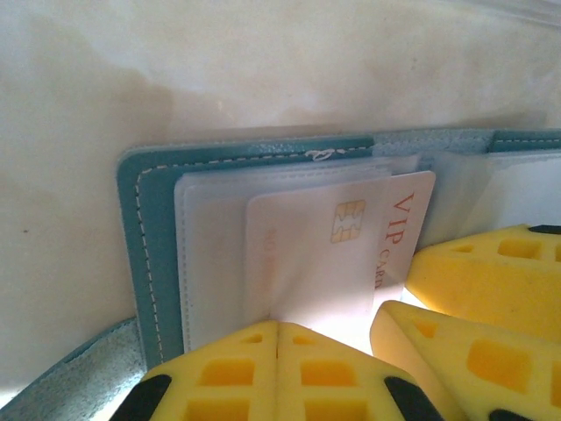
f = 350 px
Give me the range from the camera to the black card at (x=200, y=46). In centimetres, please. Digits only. Not in the image.
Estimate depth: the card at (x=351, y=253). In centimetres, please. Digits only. 9.2
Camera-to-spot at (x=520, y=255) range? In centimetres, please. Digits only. 10.3
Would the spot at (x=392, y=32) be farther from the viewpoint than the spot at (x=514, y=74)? No.
